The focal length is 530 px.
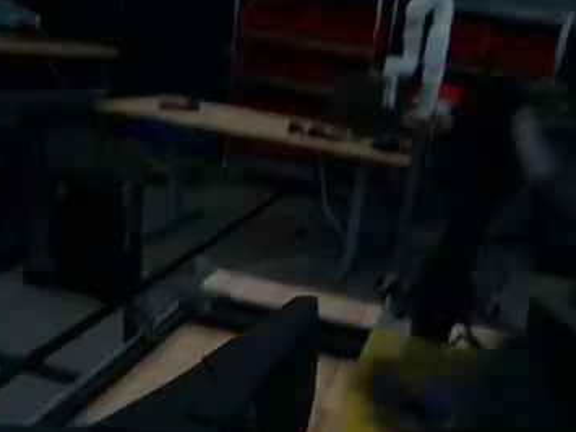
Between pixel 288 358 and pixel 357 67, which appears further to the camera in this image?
pixel 357 67

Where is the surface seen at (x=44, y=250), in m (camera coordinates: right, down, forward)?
(-1.126, 0.168, 2.686)

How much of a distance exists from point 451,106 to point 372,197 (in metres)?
0.727

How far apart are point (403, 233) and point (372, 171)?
406mm

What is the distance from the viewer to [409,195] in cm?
270.4

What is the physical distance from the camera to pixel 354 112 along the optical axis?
3097mm

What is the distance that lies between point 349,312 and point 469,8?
4182 millimetres

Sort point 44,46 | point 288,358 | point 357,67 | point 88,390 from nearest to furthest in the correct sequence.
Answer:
point 288,358
point 88,390
point 44,46
point 357,67

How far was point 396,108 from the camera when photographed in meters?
2.643

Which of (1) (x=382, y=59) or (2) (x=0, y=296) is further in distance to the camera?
(1) (x=382, y=59)

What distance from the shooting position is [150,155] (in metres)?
4.461

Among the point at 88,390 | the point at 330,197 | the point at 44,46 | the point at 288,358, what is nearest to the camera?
the point at 288,358

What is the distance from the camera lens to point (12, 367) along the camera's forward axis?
2.109m

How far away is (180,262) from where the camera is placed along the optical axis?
9.859 ft

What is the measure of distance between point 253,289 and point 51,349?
162.1cm

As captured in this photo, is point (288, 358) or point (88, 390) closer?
point (288, 358)

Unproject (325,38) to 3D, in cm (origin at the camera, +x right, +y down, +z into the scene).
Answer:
(29.7, -136.1, 407.4)

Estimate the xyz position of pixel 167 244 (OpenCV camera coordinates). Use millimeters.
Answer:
(-679, 168, 3209)

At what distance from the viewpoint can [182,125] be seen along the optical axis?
306.5cm

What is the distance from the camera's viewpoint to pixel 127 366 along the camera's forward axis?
710 millimetres

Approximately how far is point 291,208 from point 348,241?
0.999 m

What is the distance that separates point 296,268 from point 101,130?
5.772ft

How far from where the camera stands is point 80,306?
8.462 feet
